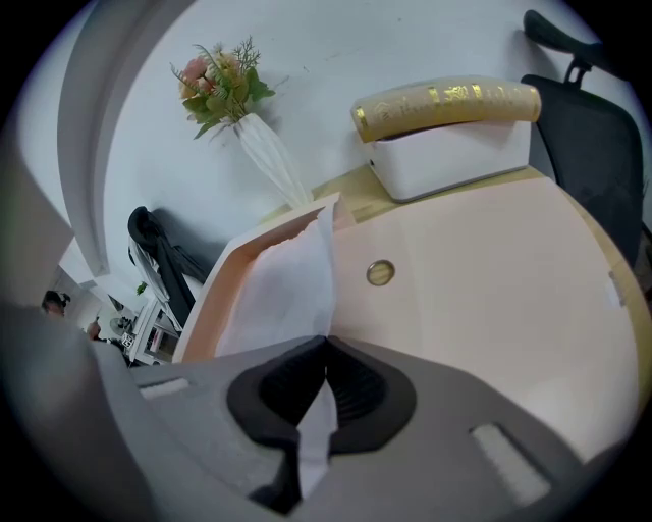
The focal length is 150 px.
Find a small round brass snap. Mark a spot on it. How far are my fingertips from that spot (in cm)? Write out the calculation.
Where the fingertips would meet: pixel (316, 333), depth ≈ 10.7 cm
Small round brass snap: pixel (381, 272), depth ≈ 15.2 cm
Ahead = object depth - fingertip depth = 15.2 - 10.7 = 4.5 cm
Right of the fingertips ≈ 6.3 cm
Down from the fingertips ≈ -4.1 cm
Straight-line distance = √(ahead² + right² + down²) = √(4.5² + 6.3² + (-4.1)²) = 8.8 cm
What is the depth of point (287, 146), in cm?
30.6
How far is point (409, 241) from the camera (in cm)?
15.7
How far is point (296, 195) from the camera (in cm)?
30.4
